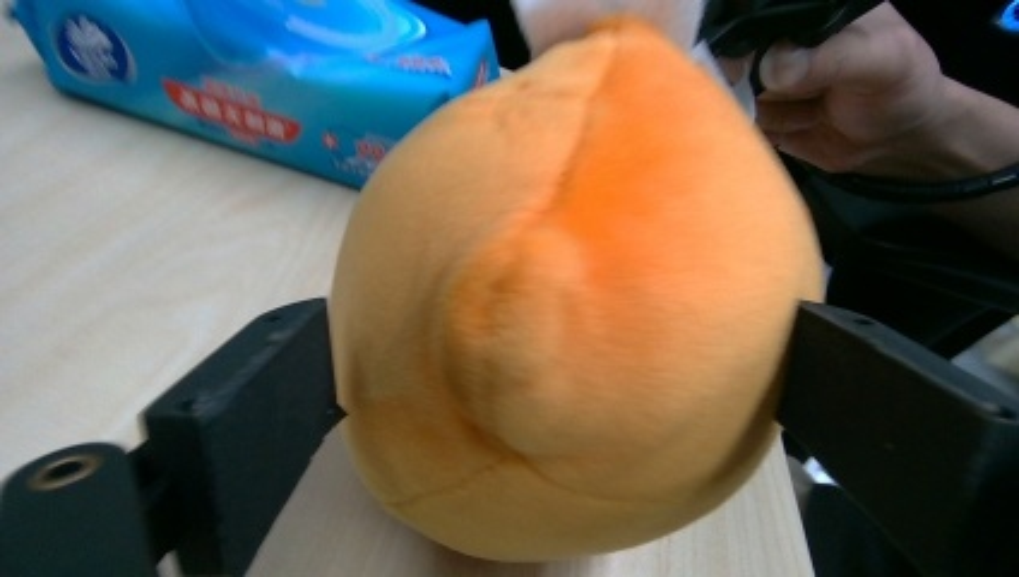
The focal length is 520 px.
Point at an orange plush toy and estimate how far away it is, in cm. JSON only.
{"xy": [577, 268], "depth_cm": 7.5}
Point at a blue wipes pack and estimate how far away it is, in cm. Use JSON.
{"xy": [301, 80], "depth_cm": 21.8}
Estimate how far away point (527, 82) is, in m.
0.09
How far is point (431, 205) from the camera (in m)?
0.08
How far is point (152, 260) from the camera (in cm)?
19.2
